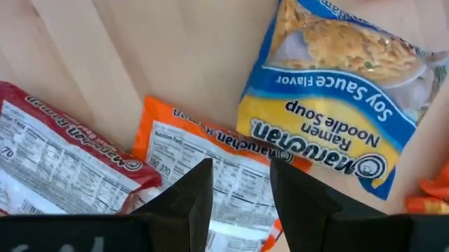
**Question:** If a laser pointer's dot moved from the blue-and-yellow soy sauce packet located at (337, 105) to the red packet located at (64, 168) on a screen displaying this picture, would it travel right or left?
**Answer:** left

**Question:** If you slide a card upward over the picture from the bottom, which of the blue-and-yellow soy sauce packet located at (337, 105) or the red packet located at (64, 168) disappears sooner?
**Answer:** the red packet

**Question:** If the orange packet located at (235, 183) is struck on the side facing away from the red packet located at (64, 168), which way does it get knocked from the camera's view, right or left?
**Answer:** left

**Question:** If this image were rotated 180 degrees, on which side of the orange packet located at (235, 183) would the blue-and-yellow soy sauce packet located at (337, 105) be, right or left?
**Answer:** left

